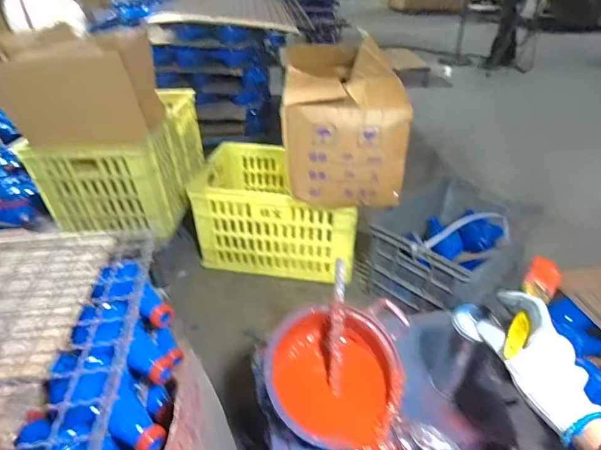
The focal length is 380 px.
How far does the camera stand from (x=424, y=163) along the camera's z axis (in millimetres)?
2271

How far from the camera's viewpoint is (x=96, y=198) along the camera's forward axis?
1.126 meters

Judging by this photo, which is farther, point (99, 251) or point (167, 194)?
point (167, 194)

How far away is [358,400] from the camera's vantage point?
1.860 ft

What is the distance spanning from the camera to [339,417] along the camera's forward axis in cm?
55.4

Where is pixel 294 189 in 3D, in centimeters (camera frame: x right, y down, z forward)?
(-1.4, -9.5, 101.7)

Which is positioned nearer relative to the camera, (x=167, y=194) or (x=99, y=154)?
(x=99, y=154)

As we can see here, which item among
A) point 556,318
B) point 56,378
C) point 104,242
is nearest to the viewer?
point 56,378

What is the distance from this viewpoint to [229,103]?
1.885 m

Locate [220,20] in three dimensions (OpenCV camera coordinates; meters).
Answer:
(-0.335, -0.867, 1.631)

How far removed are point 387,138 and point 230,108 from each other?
3.877 ft

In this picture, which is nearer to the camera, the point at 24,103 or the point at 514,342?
the point at 514,342

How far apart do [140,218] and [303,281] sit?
1.826ft

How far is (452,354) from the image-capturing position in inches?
24.43

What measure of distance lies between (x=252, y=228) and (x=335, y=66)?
25.89 inches

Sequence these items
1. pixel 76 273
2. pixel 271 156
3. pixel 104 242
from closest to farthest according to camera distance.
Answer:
1. pixel 76 273
2. pixel 104 242
3. pixel 271 156

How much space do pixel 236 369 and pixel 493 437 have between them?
589mm

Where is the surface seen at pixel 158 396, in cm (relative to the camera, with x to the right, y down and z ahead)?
(-20.2, 24.4, 53.7)

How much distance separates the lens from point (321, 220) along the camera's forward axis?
112.5 cm

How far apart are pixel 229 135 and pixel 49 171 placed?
952 mm

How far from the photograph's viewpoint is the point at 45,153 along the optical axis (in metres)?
1.049

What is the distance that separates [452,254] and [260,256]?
0.599 metres

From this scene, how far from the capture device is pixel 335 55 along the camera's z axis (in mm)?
1361
